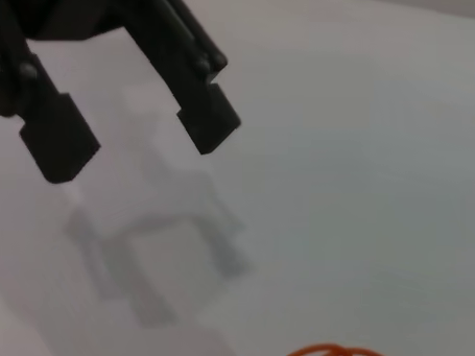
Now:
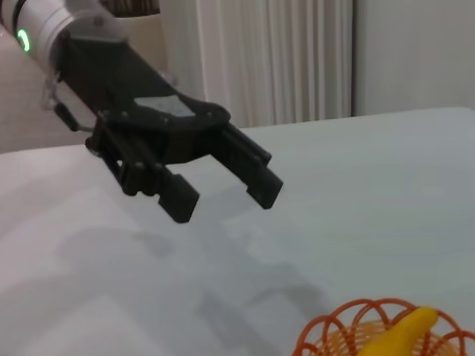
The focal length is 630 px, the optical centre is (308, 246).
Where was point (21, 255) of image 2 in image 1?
out of view
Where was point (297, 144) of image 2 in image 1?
[276, 10]
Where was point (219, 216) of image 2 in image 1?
[149, 99]
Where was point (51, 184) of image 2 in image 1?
out of view
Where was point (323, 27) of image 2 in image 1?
out of view
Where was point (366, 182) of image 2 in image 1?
[356, 101]
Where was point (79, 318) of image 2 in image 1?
out of view
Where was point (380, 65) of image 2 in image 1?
out of view
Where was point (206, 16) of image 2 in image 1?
out of view
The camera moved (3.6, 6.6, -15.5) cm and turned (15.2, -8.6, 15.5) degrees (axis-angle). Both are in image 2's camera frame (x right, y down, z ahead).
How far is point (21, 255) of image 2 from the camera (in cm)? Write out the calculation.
In image 1: out of view, so can't triangulate
Estimated depth ≈ 54.0 cm
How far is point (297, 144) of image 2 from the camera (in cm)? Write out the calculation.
In image 1: (276, 10)
Lens distortion: small
Without the rotation = (276, 10) rotated by (-15.2, 8.6, -15.5) degrees = (333, 189)
Parallax in y = 189 - 144 = 45 px
Pixels from centre = 189 - 246 = -57 px
Depth = (focal length × move down - pixels from centre × move ahead) / parallax = (630 × 6.6 - (-57) × (-15.5)) / 45 = (4158 - 883.5) / 45 = 3274.5 / 45 = 72.8 cm
